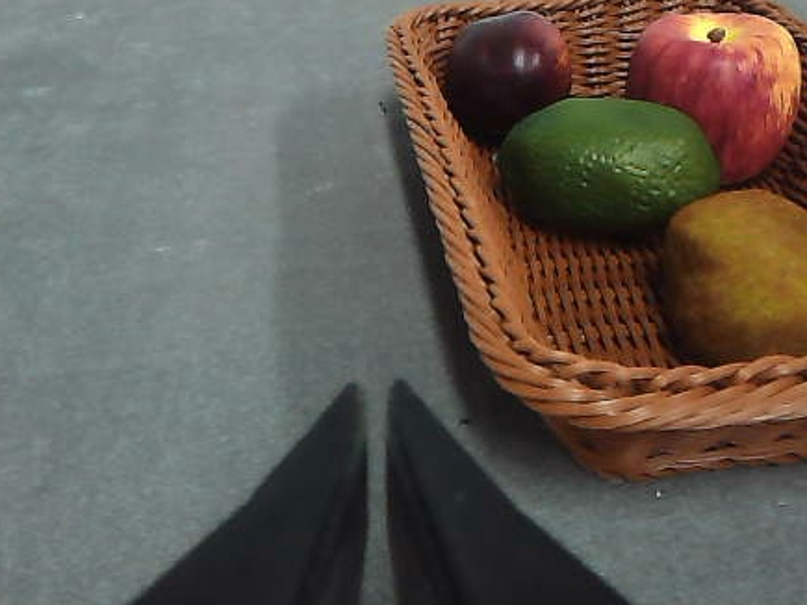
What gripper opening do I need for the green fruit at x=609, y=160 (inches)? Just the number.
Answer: 2.2
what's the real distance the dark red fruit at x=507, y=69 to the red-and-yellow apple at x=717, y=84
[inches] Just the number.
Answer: 3.6
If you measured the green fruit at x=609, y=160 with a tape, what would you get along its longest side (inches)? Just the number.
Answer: 3.3
